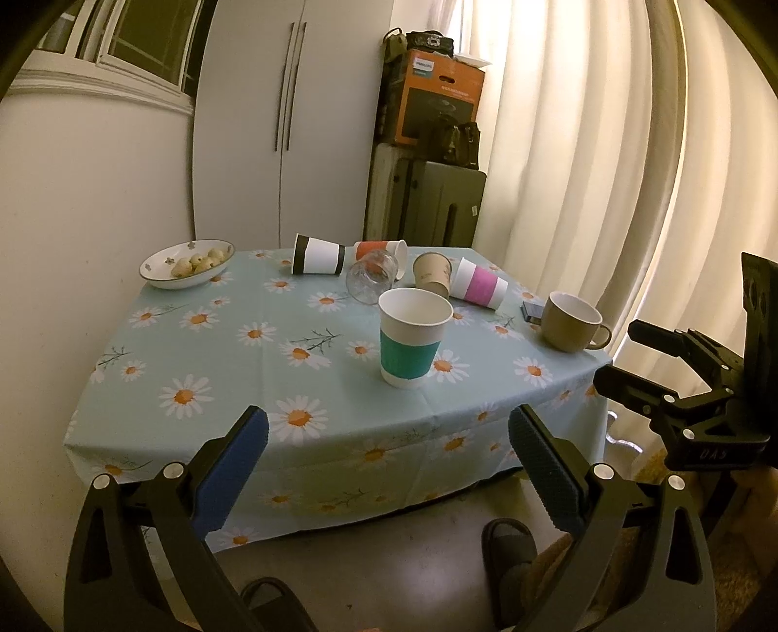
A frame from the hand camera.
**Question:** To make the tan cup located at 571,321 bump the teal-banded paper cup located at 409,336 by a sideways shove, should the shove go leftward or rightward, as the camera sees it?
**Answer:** leftward

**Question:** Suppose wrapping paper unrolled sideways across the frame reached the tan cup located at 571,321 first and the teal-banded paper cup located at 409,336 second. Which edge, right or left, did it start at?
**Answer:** right

